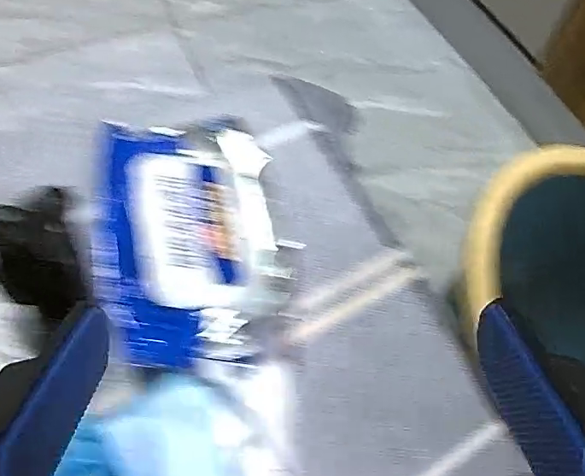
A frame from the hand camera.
Question: Can you tell how far the spot at pixel (x=354, y=276) is from the camera?
Answer: That's 32.6 cm.

Question: Estimate depth: the spot at pixel (x=309, y=462).
Answer: About 26.6 cm.

Question: Give the range difference of the spot at pixel (x=457, y=230) relative to the spot at pixel (x=84, y=284).
Answer: 39.3 cm behind.

Question: Looking at this photo, what's the depth of the spot at pixel (x=378, y=387)?
Answer: I'd say 29.2 cm.

Question: Depth-wise, which is further back, the spot at pixel (x=289, y=2) or the spot at pixel (x=255, y=204)?
Answer: Probably the spot at pixel (x=289, y=2).

